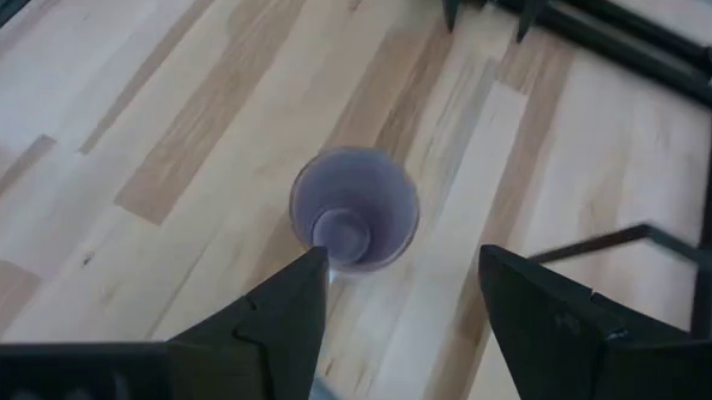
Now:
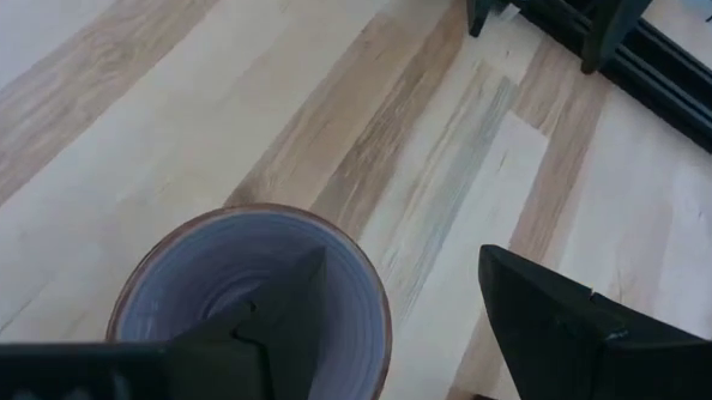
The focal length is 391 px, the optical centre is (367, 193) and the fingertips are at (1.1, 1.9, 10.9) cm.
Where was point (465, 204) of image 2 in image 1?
[468, 151]
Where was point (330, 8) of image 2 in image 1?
[358, 28]
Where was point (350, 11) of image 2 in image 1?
[372, 27]
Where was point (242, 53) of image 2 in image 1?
[307, 68]
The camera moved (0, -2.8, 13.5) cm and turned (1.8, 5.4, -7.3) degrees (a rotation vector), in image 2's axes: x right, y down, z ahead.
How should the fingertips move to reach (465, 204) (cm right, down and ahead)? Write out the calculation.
In image 1: (468, 151)
Lens distortion: small
Corrected for the turn = (468, 151) rotated by (-1.8, -5.4, 7.3) degrees = (433, 175)
Parallax in x = 433 − 465 = -32 px
Pixels from centre = 433 − 367 = 66 px
Depth = (focal length × move right − pixels from centre × move ahead) / parallax = (391 × 0 − 66 × 13.5) / (-32) = (0 − 891) / (-32) = -891 / (-32) = 27.8 cm
Right of the camera = (x − centre x) × depth / focal length = (465 − 367) × 27.8 / 391 = 7.0 cm
Down from the camera = (y − centre y) × depth / focal length = (204 − 193) × 27.8 / 391 = 0.8 cm
From the fingertips = (right, down, depth) − fingertips = (7.0, 0.8, 27.8) − (1.1, 1.9, 10.9) = (5.9, -1.1, 16.9) cm
Would the fingertips close on that exact spot? no
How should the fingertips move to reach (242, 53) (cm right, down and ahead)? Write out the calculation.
In image 1: (307, 68)
Lens distortion: small
Corrected for the turn = (307, 68) rotated by (-1.8, -5.4, 7.3) degrees = (285, 70)
Parallax in x = 285 − 242 = 43 px
Pixels from centre = 285 − 367 = -82 px
Depth = (focal length × move right − pixels from centre × move ahead) / parallax = (391 × 0 − (-82) × 13.5) / 43 = (0 − (-1107)) / 43 = 1107 / 43 = 25.7 cm
Right of the camera = (x − centre x) × depth / focal length = (242 − 367) × 25.7 / 391 = -8.2 cm
Down from the camera = (y − centre y) × depth / focal length = (53 − 193) × 25.7 / 391 = -9.2 cm
From the fingertips = (right, down, depth) − fingertips = (-8.2, -9.2, 25.7) − (1.1, 1.9, 10.9) = (-9.3, -11.1, 14.8) cm
Would the fingertips close on that exact spot? no
